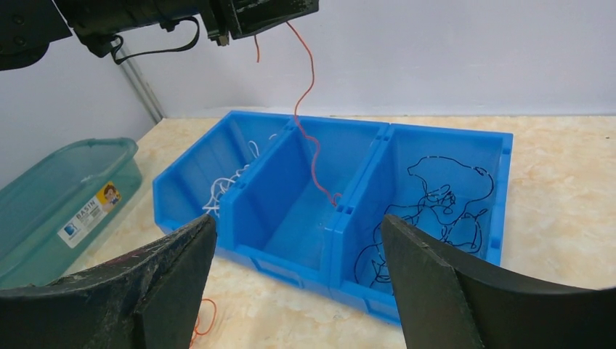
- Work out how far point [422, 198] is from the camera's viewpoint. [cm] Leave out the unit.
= 46.3
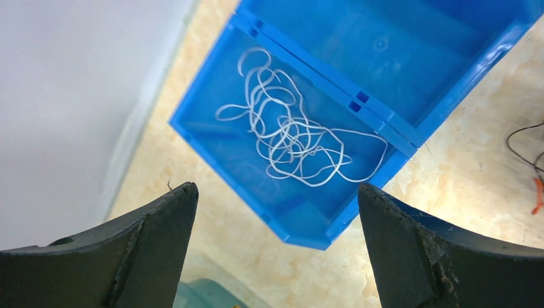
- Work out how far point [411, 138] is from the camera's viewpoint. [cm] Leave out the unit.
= 26.4
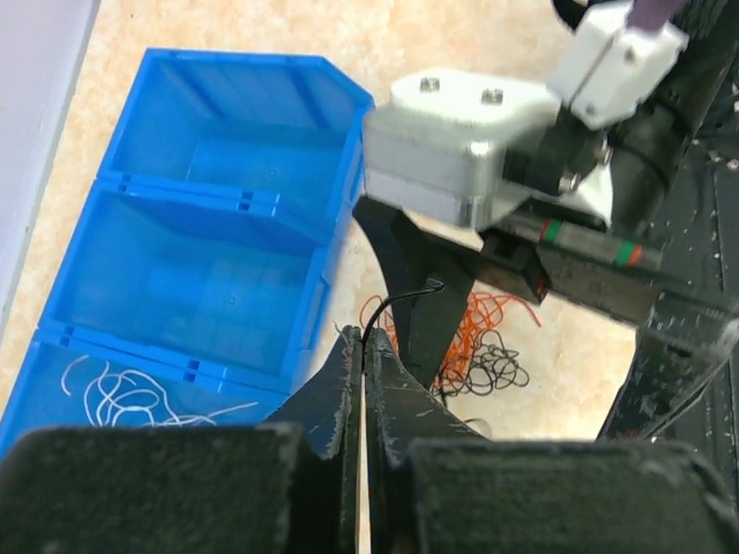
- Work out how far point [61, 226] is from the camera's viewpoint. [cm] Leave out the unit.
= 62.7
